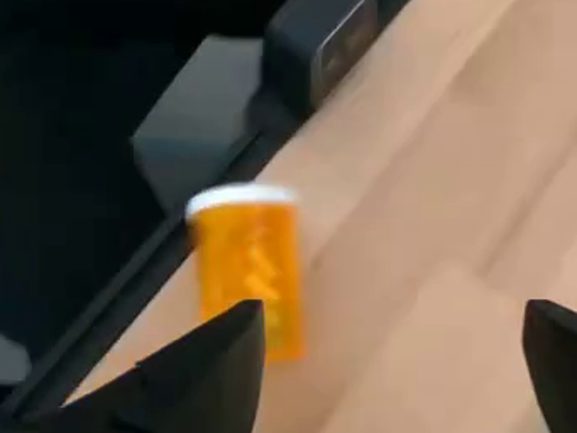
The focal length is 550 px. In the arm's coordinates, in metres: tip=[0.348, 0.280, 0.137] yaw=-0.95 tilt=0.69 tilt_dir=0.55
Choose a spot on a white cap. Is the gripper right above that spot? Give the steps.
White cap: pixel (244, 193)
Spot straight below the gripper: (344, 374)
Offset right in the image: about -0.043 m
Offset up in the image: about 0.067 m
Image right, in the arm's axes = (cos(yaw), sin(yaw)) = (cos(-0.95), sin(-0.95)) = (0.582, -0.813)
Image up, in the arm's axes = (-sin(yaw), cos(yaw)) = (0.813, 0.582)
Move = offset right * image right + offset up * image up = -0.043 * (0.582, -0.813) + 0.067 * (0.813, 0.582) = (0.029, 0.074) m
Goal = tip + move = (0.348, 0.280) + (0.029, 0.074) = (0.377, 0.354) m
Distance to move = sqrt(0.029^2 + 0.074^2) = 0.079 m
Lined up (within 0.02 m)? 0.079 >= 0.02, so no
